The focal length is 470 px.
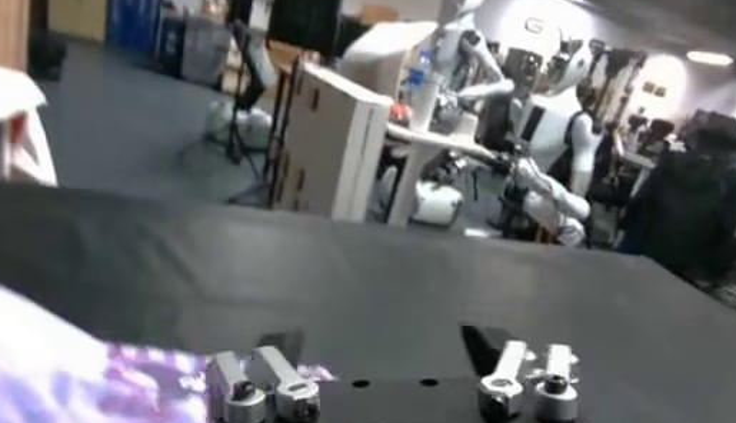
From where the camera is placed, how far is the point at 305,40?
2.12m

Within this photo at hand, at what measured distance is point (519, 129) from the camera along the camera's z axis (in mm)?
2233

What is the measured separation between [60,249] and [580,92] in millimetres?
2368

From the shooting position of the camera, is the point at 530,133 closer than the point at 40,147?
No

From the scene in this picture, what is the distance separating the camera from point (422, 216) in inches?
123.95

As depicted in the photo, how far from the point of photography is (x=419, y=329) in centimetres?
45.6

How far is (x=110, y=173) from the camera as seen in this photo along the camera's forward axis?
266.9cm

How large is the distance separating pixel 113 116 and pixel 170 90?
1526mm

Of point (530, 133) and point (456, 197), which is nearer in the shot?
point (530, 133)

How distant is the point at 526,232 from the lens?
2.44 m

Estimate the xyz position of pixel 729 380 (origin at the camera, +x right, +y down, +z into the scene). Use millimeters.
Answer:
(416, 195, 532)

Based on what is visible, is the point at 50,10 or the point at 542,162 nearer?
the point at 542,162

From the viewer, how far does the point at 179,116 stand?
4.20m

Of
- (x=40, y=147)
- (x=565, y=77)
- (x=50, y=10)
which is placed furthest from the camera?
(x=50, y=10)

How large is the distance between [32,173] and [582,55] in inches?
80.26

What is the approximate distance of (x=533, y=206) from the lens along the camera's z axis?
7.238 feet

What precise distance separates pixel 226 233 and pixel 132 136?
3.26 m

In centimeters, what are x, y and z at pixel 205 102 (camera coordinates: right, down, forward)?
(-174.4, -116.4, 503.6)

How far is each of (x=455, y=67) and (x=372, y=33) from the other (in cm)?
58.2

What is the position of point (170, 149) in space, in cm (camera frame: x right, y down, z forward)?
(-139.8, -43.7, 332.3)

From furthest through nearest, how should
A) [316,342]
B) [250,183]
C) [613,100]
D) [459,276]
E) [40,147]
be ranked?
[250,183] → [613,100] → [40,147] → [459,276] → [316,342]

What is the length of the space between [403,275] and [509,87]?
2.60 metres

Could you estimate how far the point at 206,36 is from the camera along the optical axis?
5.79m
